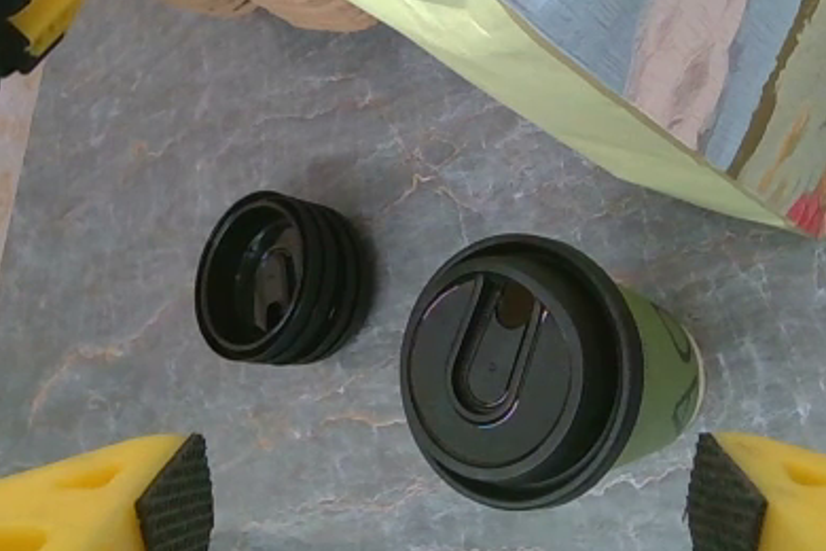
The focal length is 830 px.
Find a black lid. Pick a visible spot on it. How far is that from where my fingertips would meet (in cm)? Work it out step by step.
Where the fingertips would meet: pixel (448, 469), depth ~ 9.3 cm
Black lid: pixel (524, 365), depth ~ 25.8 cm
Forward = object depth - fingertip depth = 25.8 - 9.3 = 16.5 cm
Right of the fingertips ~ 2.4 cm
Down from the fingertips ~ 2.9 cm
Total distance = sqrt(forward**2 + right**2 + down**2) = sqrt(16.5**2 + 2.4**2 + 2.9**2) = 16.9 cm
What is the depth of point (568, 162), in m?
0.406
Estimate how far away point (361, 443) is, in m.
0.438
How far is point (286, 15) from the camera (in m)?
0.459
